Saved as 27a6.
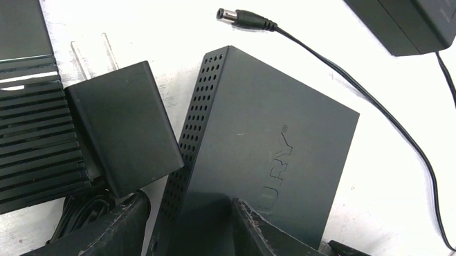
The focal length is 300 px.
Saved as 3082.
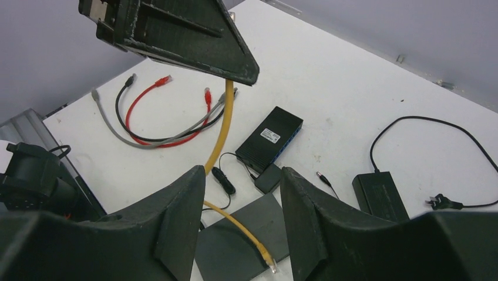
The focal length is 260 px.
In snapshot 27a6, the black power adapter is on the left.
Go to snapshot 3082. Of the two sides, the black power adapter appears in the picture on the right.
